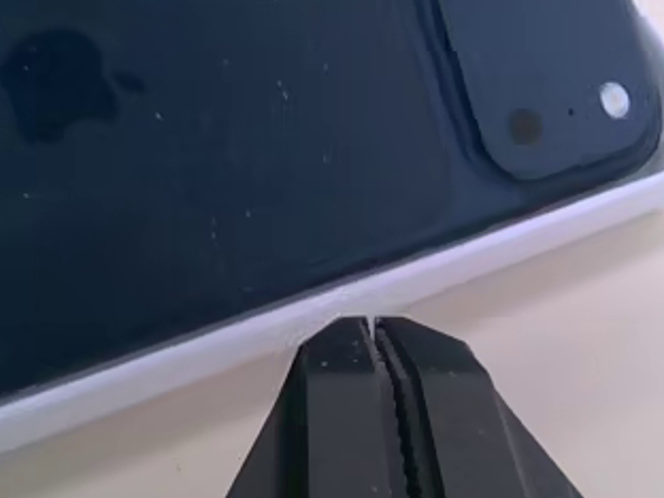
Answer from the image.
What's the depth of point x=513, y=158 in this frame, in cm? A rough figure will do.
15

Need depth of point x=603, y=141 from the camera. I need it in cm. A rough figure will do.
16

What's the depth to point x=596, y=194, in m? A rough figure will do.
0.16

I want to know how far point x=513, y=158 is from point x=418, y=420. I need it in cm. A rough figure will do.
8

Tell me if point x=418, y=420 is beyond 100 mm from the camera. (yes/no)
No

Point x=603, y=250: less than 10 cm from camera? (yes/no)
No

